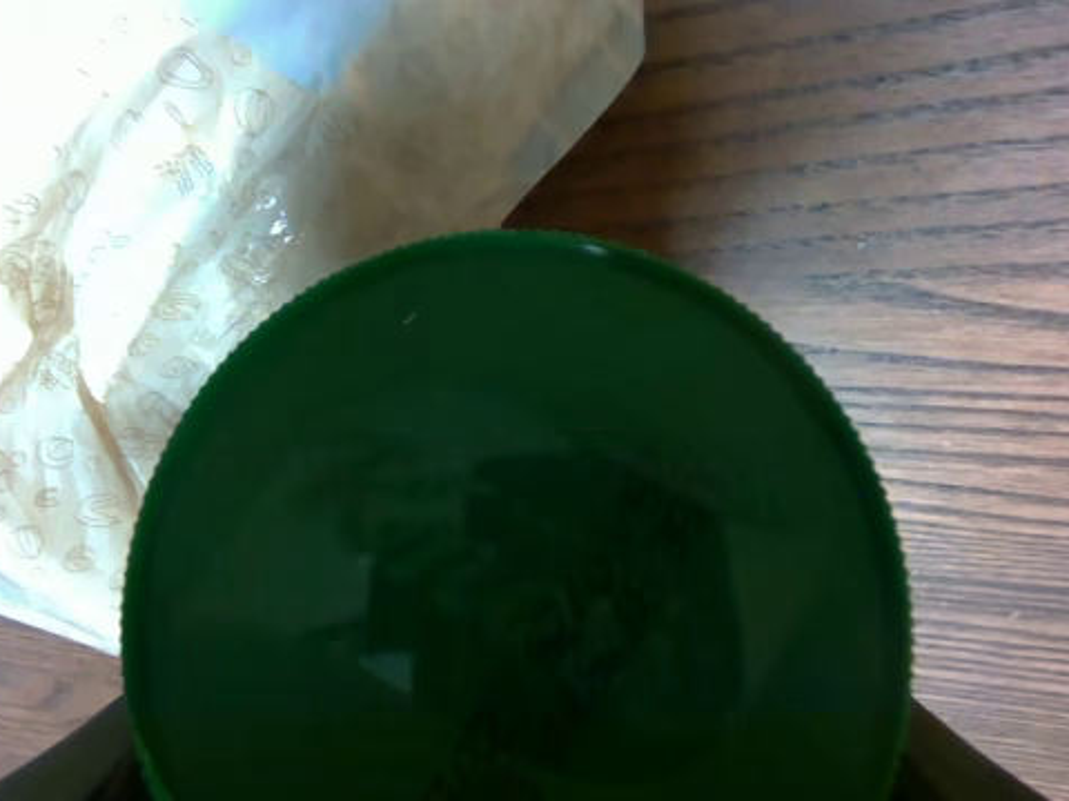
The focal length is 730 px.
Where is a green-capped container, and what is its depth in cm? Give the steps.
Pixel: (517, 579)
Edges: (141, 516), (889, 516)
Size in pixels = 889 - 141 = 748 px
Physical size ≈ 6.4 cm
Depth = focal length × physical size / size in pixels = 730 × 6.4 / 748 = 6.2 cm
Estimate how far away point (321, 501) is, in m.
0.06
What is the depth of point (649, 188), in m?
0.13
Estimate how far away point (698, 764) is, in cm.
6.1
